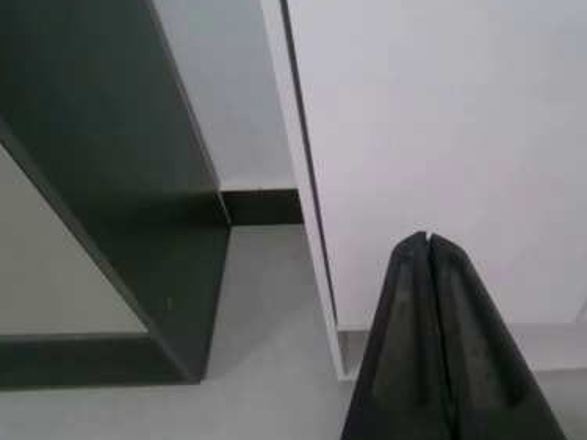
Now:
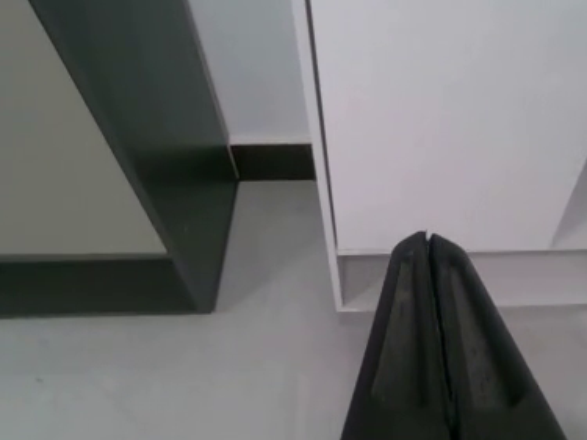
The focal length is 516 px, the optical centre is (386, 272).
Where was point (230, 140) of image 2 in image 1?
[221, 185]
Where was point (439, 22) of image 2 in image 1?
[456, 103]
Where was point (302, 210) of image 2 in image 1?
[298, 258]
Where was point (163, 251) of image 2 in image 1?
[140, 328]
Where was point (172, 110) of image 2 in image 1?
[152, 170]
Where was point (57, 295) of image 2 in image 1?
[31, 363]
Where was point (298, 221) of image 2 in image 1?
[295, 272]
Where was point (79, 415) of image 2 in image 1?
out of view
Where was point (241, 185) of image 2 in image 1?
[234, 230]
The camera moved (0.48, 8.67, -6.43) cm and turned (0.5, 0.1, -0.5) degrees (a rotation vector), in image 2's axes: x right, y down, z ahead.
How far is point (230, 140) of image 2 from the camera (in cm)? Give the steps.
In image 1: (221, 185)
Lens distortion: small
With the camera's turn undone = (221, 185) rotated by (-0.5, -0.1, 0.5) degrees = (221, 188)
Shift in y = 188 - 140 = 48 px
Pixels from centre = 188 - 272 = -84 px
Depth = (focal length * move down - pixels from centre * move ahead) / shift = (516 * 8.67 - (-84) * (-6.43)) / 48 = (4473.72 - 540.12) / 48 = 3933.6 / 48 = 82.0 cm
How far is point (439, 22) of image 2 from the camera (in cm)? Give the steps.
In image 1: (456, 103)
Lens distortion: small
With the camera's turn undone = (456, 103) rotated by (-0.5, -0.1, 0.5) degrees = (456, 109)
Shift in y = 109 - 22 = 87 px
Pixels from centre = 109 - 272 = -163 px
Depth = (focal length * move down - pixels from centre * move ahead) / shift = (516 * 8.67 - (-163) * (-6.43)) / 87 = (4473.72 - 1048.09) / 87 = 3425.63 / 87 = 39.4 cm
